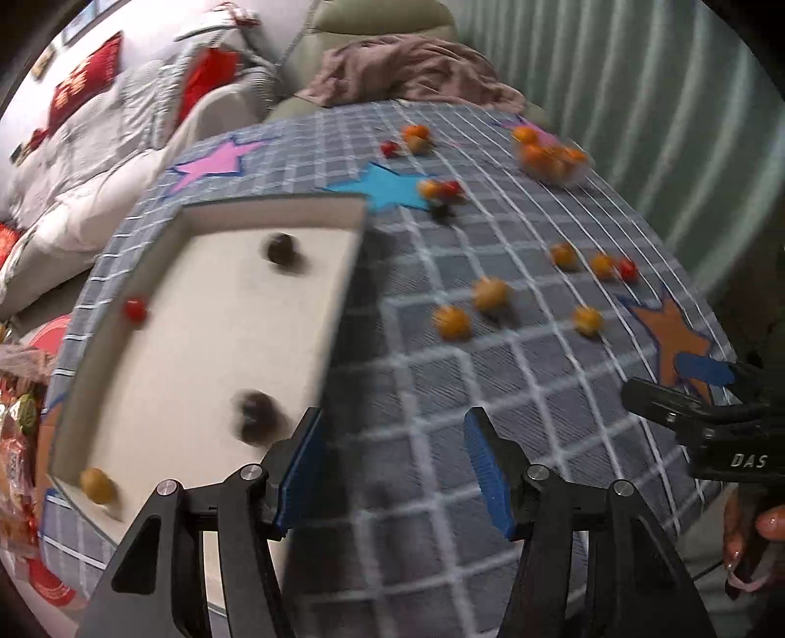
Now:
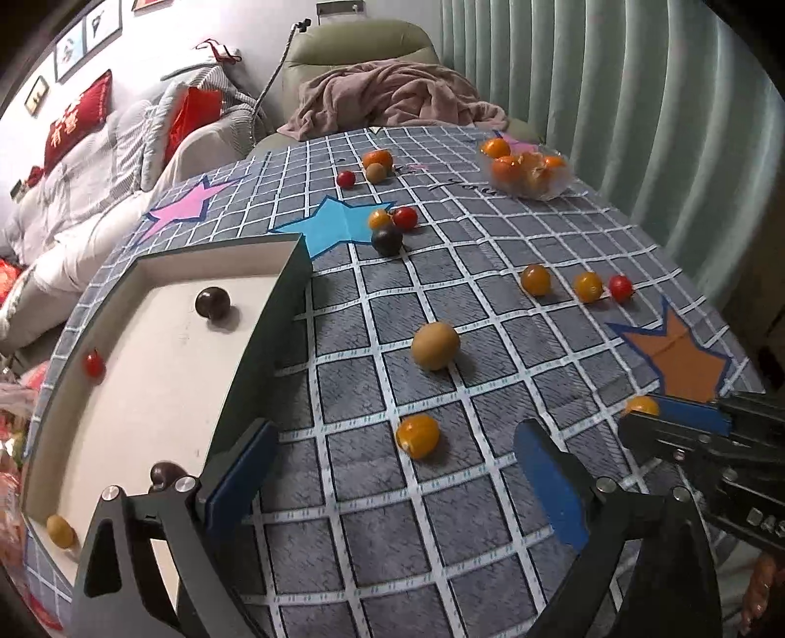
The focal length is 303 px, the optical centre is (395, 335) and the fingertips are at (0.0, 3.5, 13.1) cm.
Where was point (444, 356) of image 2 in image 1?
[500, 304]
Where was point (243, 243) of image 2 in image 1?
[302, 197]
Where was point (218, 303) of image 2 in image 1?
[286, 249]
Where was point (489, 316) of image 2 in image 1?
[526, 279]
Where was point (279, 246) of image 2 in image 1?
[344, 202]
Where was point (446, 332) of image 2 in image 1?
[502, 286]
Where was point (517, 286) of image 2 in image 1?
[548, 259]
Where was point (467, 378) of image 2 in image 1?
[512, 323]
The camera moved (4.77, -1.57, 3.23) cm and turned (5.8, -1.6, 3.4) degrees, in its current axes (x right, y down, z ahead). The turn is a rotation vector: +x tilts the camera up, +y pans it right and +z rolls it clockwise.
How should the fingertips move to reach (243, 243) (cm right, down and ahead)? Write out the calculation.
Same point in image 1: (302, 197)
Lens distortion: too large to triangulate
Estimated depth: about 21.6 cm
Right of the camera: about -12.4 cm
Down from the camera: about -7.5 cm
From the fingertips = (right, down, depth) - fingertips = (-12.4, -7.5, 21.6) - (0.0, 3.5, 13.1) = (-12.4, -11.0, 8.5) cm
Would the fingertips close on that exact spot? no
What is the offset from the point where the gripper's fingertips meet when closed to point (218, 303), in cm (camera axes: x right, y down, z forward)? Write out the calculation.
Same point in image 1: (286, 249)
Lens distortion: too large to triangulate
Estimated depth: about 18.7 cm
Right of the camera: about -12.6 cm
Down from the camera: about -2.3 cm
From the fingertips = (right, down, depth) - fingertips = (-12.6, -2.3, 18.7) - (0.0, 3.5, 13.1) = (-12.6, -5.8, 5.6) cm
Would the fingertips close on that exact spot? no
